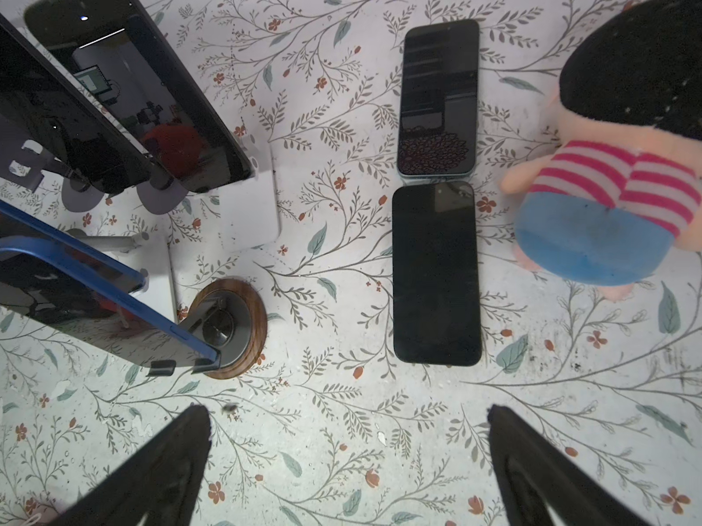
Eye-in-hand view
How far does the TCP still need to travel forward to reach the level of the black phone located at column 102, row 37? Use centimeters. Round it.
Approx. 16 centimeters
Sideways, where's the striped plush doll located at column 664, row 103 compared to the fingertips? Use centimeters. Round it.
Right 18 centimeters
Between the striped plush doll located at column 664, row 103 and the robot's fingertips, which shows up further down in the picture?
The robot's fingertips
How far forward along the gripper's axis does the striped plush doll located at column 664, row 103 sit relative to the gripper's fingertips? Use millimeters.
Approx. 117 millimeters
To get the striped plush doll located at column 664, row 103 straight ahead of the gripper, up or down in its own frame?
Up
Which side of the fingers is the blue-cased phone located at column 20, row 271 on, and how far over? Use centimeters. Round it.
Left 16 centimeters
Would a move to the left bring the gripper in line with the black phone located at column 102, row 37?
Yes
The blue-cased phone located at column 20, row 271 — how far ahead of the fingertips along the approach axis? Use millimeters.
Approx. 62 millimeters
